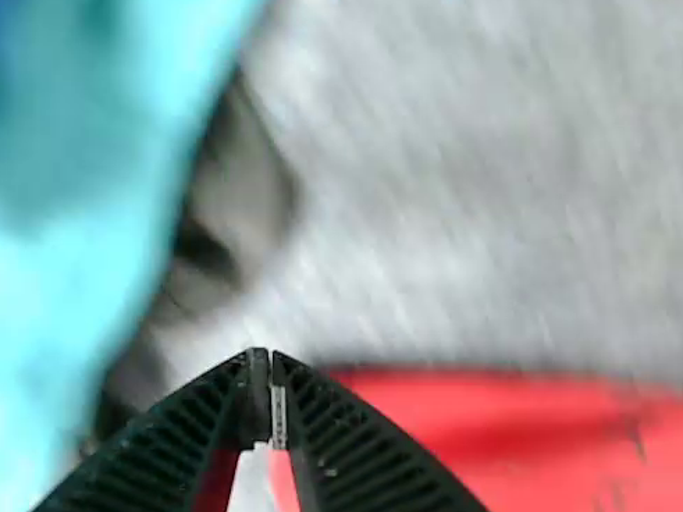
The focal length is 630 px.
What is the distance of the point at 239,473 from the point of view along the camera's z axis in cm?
18.0

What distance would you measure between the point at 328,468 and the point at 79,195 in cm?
8.8

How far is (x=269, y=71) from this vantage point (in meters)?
0.136

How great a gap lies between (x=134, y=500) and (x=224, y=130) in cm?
8.3

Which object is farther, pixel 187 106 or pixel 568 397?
pixel 568 397

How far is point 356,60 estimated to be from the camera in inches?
5.32

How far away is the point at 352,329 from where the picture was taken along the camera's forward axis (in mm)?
163

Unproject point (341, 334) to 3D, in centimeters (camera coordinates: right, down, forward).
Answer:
(0.0, 2.0, 16.3)

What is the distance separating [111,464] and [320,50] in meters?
0.091

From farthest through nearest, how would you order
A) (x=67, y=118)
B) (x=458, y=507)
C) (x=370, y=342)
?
(x=370, y=342) > (x=67, y=118) > (x=458, y=507)

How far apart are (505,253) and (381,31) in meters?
0.060

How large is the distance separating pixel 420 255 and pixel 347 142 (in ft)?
0.110

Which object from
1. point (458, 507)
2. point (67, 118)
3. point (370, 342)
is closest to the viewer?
point (458, 507)

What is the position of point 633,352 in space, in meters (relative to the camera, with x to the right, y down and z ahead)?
(0.076, 0.025, 0.172)

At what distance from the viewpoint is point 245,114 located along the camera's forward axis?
0.456 feet

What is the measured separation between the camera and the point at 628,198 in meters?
0.152

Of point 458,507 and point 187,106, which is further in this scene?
point 187,106

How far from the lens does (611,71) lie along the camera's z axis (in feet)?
0.460

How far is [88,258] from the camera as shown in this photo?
0.479 ft

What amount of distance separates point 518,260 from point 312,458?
0.083 meters

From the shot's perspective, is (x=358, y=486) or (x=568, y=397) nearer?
(x=358, y=486)

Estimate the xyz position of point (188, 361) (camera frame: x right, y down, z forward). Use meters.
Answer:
(-0.040, 0.028, 0.164)

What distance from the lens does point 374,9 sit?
0.431ft
